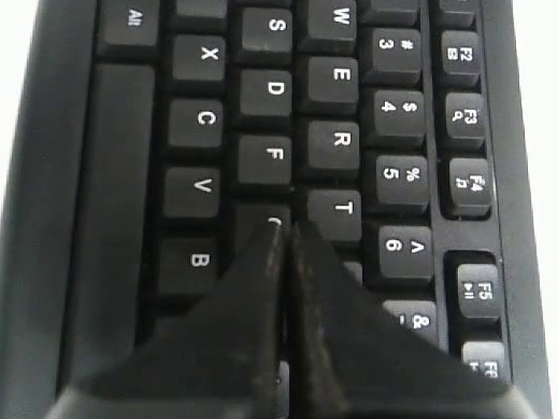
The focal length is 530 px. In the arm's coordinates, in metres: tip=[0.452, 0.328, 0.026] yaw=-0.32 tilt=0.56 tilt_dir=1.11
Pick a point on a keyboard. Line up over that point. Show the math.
Keyboard: at (245, 64)
Where the gripper would land: (279, 282)
Error right in the picture ≈ -0.010 m
Error up in the picture ≈ 0.060 m
Picture right, in the arm's axes = (cos(yaw), sin(yaw)) = (cos(-0.32), sin(-0.32)) = (0.949, -0.315)
Picture up, in the arm's axes = (-sin(yaw), cos(yaw)) = (0.315, 0.949)
Move = error right * picture right + error up * picture up = -0.010 * (0.949, -0.315) + 0.060 * (0.315, 0.949) = (0.009, 0.060) m
New position = tip + move = (0.452, 0.328) + (0.009, 0.060) = (0.461, 0.388) m
Distance to move = sqrt(0.009^2 + 0.060^2) = 0.061 m
Lined up before moving (within 0.02 m)? 0.061 >= 0.02, so no
